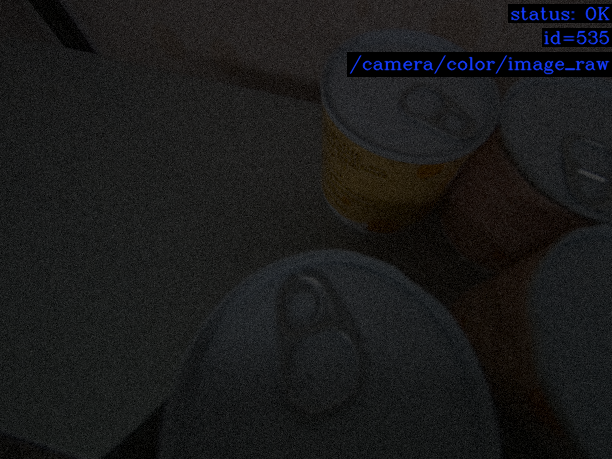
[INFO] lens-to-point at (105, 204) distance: 15.7 cm
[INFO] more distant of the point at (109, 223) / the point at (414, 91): the point at (109, 223)
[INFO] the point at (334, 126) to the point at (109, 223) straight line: 13.3 cm
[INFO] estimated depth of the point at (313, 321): 6.7 cm
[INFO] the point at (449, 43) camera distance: 11.4 cm
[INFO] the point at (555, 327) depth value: 6.3 cm
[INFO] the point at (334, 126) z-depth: 10.1 cm
